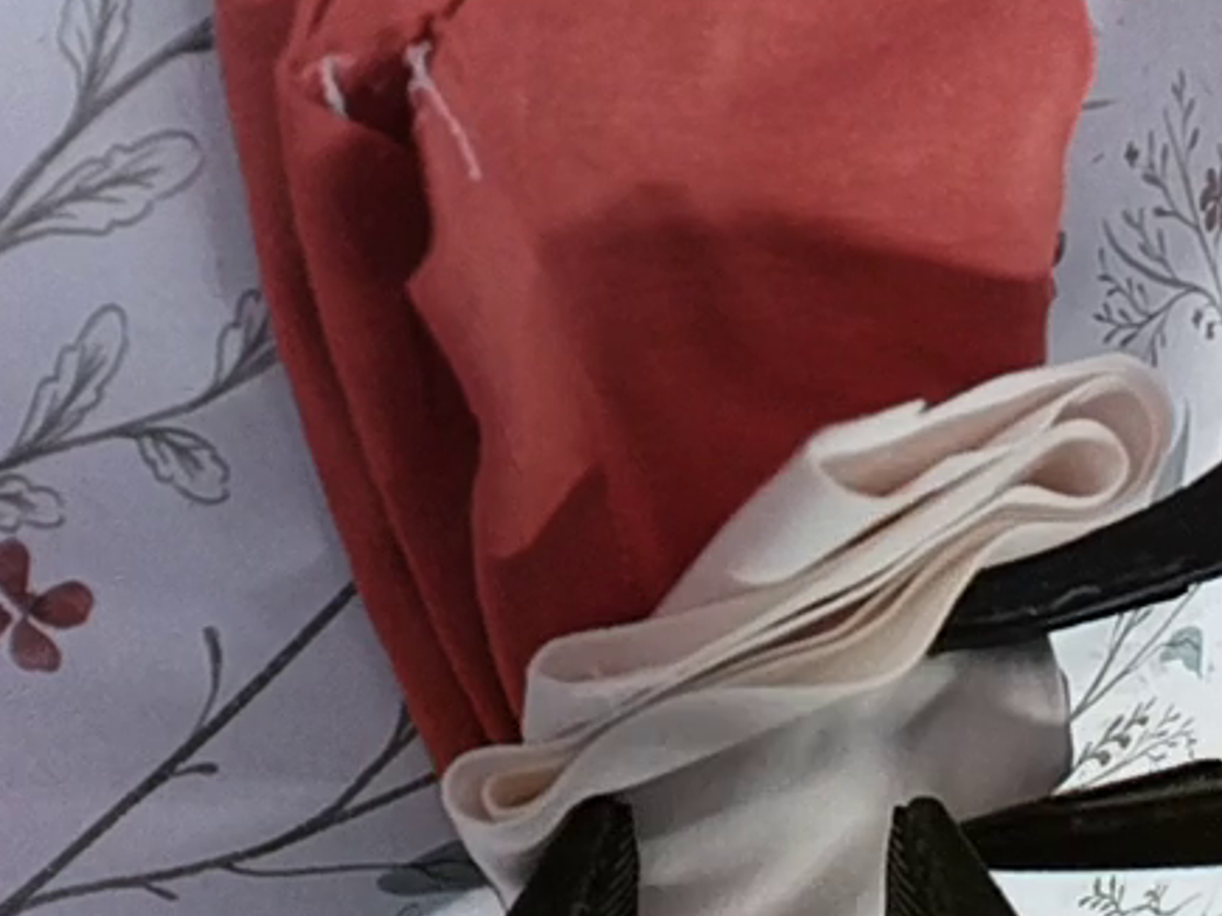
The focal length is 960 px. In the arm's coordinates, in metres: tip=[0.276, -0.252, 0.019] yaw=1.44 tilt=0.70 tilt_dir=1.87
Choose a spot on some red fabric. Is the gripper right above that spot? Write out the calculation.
Red fabric: at (706, 198)
Spot straight below the gripper: (729, 813)
Gap right in the picture ~ 0.003 m
Gap up in the picture ~ 0.066 m
Picture right, in the arm's axes = (cos(yaw), sin(yaw)) = (cos(1.44), sin(1.44)) = (0.130, 0.991)
Picture up, in the arm's axes = (-sin(yaw), cos(yaw)) = (-0.991, 0.130)
Move = gap right * picture right + gap up * picture up = 0.003 * (0.130, 0.991) + 0.066 * (-0.991, 0.130) = (-0.065, 0.012) m
Target = tip + move = (0.276, -0.252) + (-0.065, 0.012) = (0.211, -0.240) m
Length of the move = sqrt((-0.065)**2 + 0.012**2) = 0.066 m
Lined up (within 0.02 m)? 0.066 >= 0.02, so no
